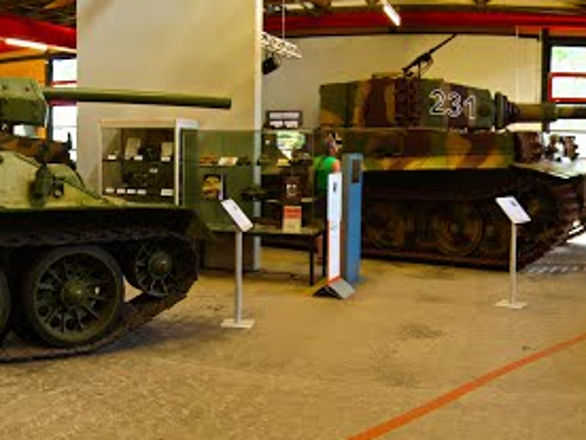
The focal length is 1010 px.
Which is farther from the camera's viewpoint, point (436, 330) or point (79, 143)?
point (79, 143)

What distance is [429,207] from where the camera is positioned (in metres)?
13.0

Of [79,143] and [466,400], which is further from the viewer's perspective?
[79,143]

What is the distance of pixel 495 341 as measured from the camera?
25.1 ft

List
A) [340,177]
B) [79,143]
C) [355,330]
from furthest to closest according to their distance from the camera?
[79,143] > [340,177] > [355,330]

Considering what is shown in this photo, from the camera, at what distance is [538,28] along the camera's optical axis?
21.0 m

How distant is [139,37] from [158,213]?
5.18 meters

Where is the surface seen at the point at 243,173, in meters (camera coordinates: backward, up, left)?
(-10.90, 0.51, 0.55)

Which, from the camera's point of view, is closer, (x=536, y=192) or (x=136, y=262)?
(x=136, y=262)

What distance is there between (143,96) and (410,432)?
15.7 feet

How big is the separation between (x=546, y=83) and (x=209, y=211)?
12.1 metres

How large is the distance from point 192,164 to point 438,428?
20.6 ft

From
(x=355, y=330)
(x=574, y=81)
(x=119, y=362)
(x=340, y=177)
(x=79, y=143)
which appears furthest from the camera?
(x=574, y=81)

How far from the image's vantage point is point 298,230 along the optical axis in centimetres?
1016

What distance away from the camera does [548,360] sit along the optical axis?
6.99 metres

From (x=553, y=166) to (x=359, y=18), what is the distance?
883 centimetres

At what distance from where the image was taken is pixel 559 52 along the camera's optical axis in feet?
70.3

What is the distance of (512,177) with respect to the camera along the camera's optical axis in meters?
12.6

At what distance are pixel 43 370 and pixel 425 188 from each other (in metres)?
7.37

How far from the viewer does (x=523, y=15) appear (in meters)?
20.8

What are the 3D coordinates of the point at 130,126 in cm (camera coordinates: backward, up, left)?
(-1083, 101, 177)

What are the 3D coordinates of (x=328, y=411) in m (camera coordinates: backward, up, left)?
(-5.51, -1.04, -0.18)

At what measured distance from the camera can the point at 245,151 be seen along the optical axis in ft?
35.8
